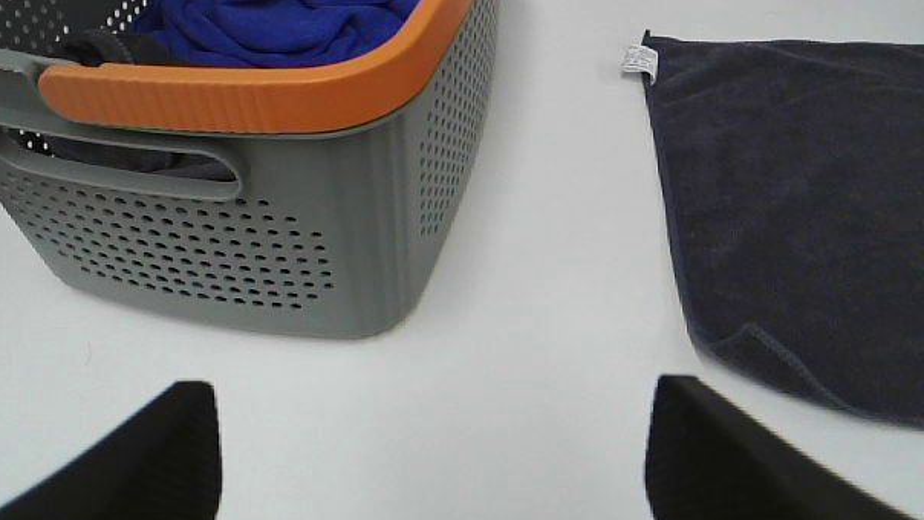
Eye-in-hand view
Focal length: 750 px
end effector lateral offset to the grey basket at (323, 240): left by 1.8 inches
forward fingertip travel left to the grey basket: 8.8 inches
